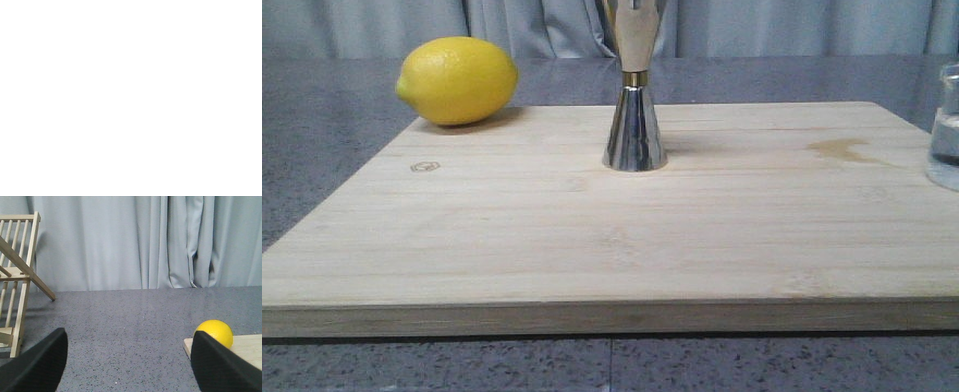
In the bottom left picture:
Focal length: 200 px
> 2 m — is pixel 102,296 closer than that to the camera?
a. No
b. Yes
b
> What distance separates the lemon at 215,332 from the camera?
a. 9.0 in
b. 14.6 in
b
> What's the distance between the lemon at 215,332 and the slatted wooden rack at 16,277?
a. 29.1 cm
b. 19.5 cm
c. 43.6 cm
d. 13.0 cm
c
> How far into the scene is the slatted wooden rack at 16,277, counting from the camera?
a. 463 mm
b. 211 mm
a
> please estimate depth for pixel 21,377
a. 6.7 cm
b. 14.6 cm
a
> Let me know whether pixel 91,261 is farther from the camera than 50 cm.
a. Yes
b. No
a
